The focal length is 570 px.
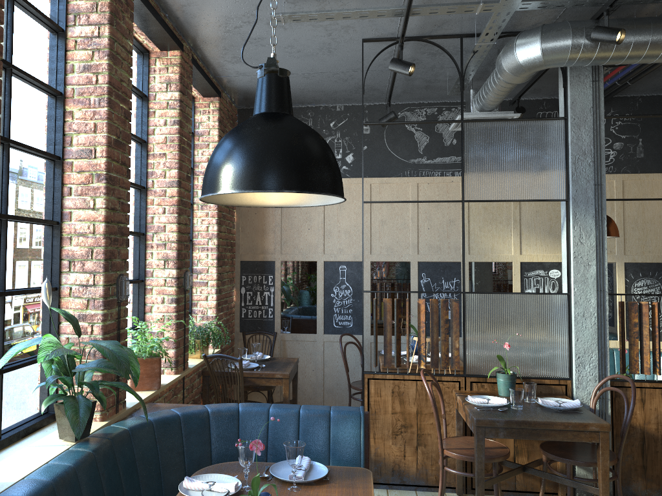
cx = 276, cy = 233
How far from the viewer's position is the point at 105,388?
294cm

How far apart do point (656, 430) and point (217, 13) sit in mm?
4135

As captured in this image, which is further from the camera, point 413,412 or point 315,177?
point 413,412

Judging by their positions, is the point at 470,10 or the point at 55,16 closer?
the point at 55,16

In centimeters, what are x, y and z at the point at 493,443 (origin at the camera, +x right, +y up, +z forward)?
(143, -139, 375)

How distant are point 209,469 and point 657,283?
4996 millimetres

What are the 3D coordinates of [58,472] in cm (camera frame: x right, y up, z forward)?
(-85, -93, 221)

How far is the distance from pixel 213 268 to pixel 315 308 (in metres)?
1.28

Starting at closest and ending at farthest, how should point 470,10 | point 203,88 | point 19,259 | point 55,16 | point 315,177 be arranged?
1. point 315,177
2. point 19,259
3. point 55,16
4. point 470,10
5. point 203,88

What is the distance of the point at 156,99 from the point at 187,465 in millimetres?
2580

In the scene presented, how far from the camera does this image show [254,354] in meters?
4.98

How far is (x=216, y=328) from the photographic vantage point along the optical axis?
16.0 feet

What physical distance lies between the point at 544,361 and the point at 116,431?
2969 mm

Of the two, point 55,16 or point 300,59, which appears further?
point 300,59

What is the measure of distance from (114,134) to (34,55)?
0.53 metres

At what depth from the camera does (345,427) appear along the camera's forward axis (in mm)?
3091

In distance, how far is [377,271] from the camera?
5934 millimetres

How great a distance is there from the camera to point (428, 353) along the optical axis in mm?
5565

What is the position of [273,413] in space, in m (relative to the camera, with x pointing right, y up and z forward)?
(-0.01, -1.00, 3.17)

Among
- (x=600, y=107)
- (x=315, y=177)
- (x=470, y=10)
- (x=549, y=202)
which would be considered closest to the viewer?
(x=315, y=177)

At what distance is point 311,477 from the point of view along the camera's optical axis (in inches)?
102

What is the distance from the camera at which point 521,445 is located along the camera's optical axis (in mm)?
4006

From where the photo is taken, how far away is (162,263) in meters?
4.17
